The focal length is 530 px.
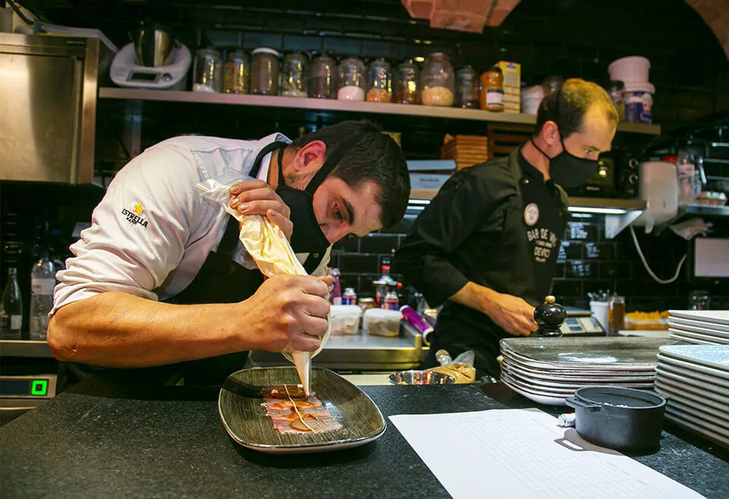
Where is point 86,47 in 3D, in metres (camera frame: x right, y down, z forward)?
(-1.35, -0.98, 2.55)

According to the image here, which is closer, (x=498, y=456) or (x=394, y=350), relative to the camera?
(x=498, y=456)

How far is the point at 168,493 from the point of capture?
625mm

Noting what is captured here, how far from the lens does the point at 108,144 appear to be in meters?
2.80

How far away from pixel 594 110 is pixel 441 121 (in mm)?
950

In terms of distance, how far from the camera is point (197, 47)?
116 inches

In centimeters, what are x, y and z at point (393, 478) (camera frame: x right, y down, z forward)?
(4, 30, 70)

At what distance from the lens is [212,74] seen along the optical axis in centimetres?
275

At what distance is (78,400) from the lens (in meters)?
0.96

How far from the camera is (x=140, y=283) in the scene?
3.60ft

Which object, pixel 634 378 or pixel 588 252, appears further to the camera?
pixel 588 252

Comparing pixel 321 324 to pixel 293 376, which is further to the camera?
pixel 293 376

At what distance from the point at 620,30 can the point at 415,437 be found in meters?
3.47

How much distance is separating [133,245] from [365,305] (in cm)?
204

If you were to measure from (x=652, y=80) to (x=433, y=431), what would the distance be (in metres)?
3.46

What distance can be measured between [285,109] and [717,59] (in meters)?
2.78

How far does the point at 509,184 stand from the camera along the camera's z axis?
2.16m

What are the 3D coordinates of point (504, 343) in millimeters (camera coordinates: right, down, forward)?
(315, 211, 1182)

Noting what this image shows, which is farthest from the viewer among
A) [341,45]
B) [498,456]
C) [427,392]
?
[341,45]

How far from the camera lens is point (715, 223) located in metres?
3.53

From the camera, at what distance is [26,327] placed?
98.7 inches

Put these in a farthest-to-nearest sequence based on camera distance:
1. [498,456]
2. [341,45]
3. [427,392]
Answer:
[341,45] → [427,392] → [498,456]

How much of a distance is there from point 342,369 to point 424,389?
4.55ft
